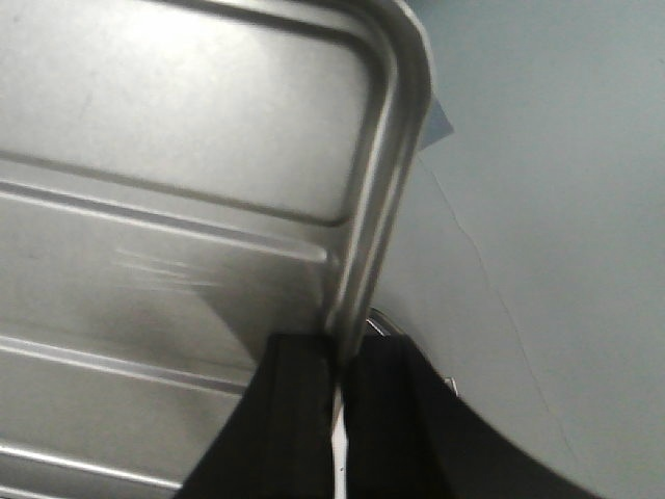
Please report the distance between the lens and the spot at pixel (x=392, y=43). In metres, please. 0.100 m
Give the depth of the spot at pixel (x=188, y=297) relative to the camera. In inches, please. 4.7 in
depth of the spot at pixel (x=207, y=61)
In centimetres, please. 10.7 cm
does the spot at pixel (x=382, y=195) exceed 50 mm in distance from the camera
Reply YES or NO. YES
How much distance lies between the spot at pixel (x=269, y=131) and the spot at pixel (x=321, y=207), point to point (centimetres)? 2.0 cm
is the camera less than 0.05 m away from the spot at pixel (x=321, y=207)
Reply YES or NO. NO
